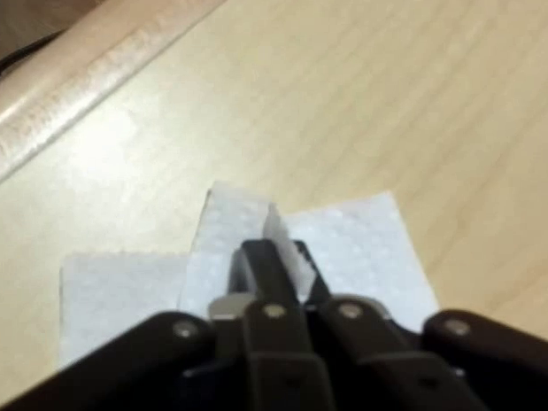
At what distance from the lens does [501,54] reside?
22.0cm

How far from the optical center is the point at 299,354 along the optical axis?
10.7 cm

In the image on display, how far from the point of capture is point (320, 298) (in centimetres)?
14.1

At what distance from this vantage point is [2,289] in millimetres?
165

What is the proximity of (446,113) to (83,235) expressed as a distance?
116mm

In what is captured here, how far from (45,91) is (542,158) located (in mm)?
152

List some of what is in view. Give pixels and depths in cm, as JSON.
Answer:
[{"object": "white napkin", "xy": [363, 245], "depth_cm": 18.6}, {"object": "light tan table", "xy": [531, 118], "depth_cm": 21.9}]

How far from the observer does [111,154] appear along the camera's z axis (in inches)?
7.08

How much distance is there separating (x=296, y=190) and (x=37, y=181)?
0.074m

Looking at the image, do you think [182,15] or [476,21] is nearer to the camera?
[182,15]

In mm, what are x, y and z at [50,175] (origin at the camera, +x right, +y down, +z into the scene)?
(-62, -8, 174)

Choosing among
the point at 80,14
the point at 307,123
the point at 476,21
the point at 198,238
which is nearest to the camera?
the point at 198,238

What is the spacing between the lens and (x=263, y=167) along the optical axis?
0.192m

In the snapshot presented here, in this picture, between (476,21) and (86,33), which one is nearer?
(86,33)

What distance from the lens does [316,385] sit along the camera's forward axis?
0.098 m

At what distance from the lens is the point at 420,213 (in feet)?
0.668

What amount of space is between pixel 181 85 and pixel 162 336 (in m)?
0.095

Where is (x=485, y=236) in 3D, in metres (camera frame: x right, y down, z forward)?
(0.062, 0.009, 0.208)
